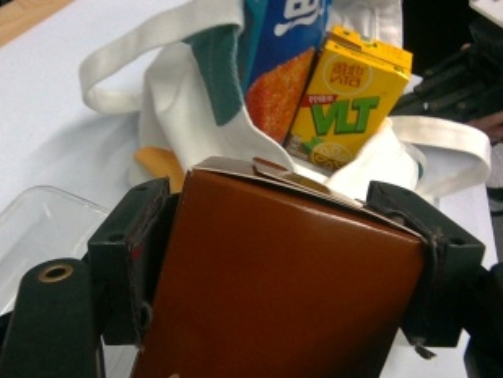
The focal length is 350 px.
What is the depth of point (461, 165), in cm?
31.6
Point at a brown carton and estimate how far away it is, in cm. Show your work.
Location: (282, 285)
Edge pixels: (160, 277), (389, 342)
Size in pixels = sqrt((389 - 160)^2 + (342 - 277)^2) = 238 px
Real size: about 5.3 cm
Distance from the camera = focal length * real size / size in pixels = 350 * 5.3 / 238 = 7.8 cm
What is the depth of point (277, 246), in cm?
7.7
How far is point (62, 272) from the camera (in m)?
0.07
